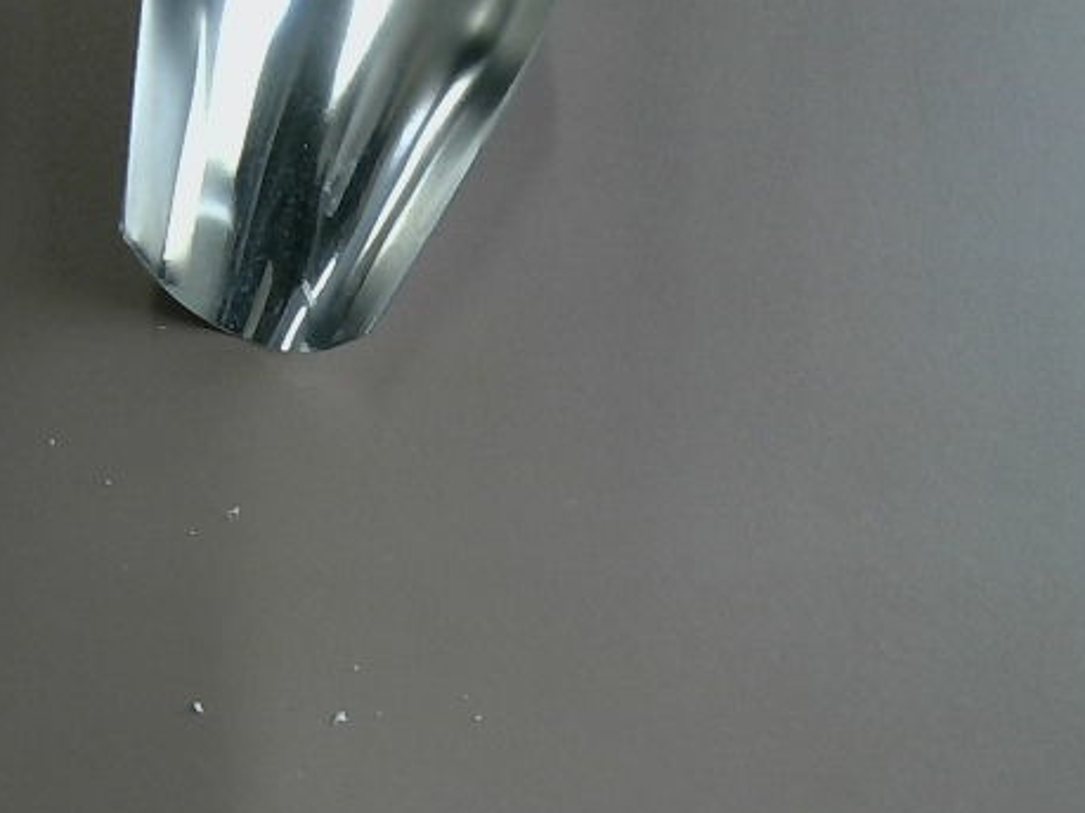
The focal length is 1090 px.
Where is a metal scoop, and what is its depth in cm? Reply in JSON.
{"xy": [315, 128], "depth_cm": 27.4}
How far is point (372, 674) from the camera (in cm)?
30.5
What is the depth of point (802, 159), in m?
0.299
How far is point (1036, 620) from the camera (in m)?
0.305
